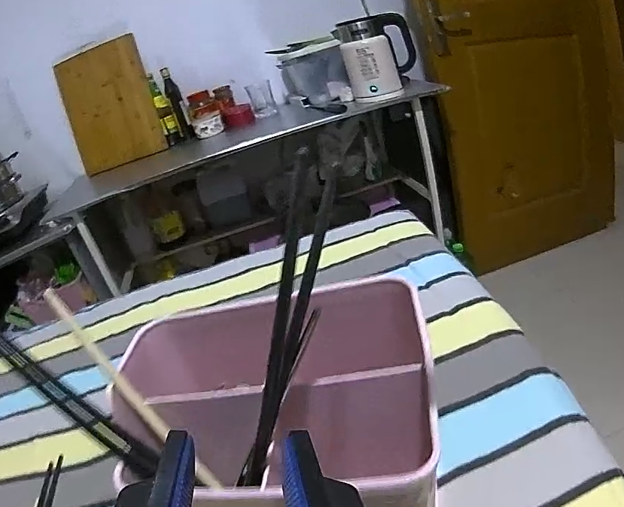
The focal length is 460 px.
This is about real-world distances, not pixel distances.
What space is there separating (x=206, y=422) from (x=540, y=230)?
68.36 inches

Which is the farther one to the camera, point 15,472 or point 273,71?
point 273,71

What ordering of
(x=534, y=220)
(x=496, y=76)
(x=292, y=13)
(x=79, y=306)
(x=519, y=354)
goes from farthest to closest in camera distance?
(x=534, y=220) → (x=292, y=13) → (x=496, y=76) → (x=79, y=306) → (x=519, y=354)

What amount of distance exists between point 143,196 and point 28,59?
2.258ft

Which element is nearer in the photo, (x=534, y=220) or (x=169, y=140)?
(x=169, y=140)

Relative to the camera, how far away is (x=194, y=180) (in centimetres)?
154.1

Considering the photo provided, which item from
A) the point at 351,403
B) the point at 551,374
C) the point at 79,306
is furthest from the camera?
the point at 79,306

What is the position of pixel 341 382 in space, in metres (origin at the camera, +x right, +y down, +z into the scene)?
(0.014, 0.055, 0.196)

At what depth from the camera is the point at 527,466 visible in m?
0.248

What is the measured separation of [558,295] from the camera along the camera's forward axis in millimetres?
1467

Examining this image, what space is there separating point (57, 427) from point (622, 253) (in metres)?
1.954

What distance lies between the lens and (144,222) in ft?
4.956

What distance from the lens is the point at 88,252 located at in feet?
3.940

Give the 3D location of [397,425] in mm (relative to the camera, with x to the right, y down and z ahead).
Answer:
(41, 78, 203)

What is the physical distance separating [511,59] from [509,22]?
126 mm

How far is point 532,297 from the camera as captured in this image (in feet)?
4.888

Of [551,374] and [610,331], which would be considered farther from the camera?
[610,331]

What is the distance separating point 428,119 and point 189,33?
33.27 inches

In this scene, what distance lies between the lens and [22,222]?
117.1 cm

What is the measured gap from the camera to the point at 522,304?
147.3 cm

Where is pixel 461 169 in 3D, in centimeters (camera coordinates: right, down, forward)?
(49.5, -28.6, 146.3)

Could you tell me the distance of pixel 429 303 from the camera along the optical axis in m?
0.426

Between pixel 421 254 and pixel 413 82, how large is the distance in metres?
0.982
